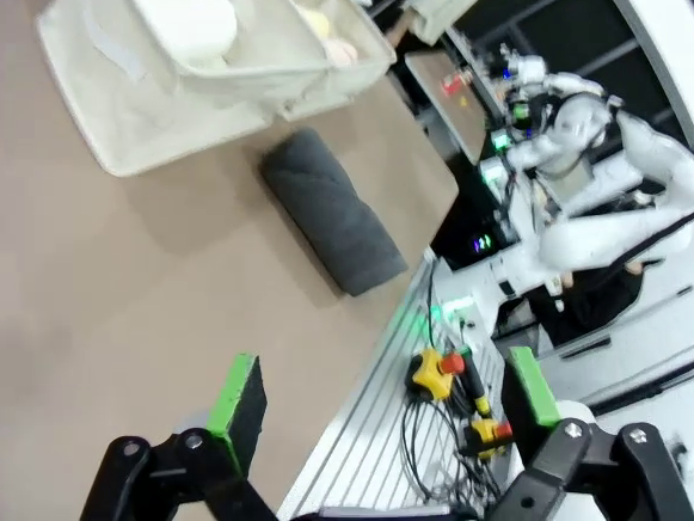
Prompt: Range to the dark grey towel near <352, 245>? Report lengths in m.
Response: 0.494

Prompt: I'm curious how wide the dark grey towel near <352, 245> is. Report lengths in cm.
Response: 7.7

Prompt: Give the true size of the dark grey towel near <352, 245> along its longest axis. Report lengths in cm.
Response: 19.9

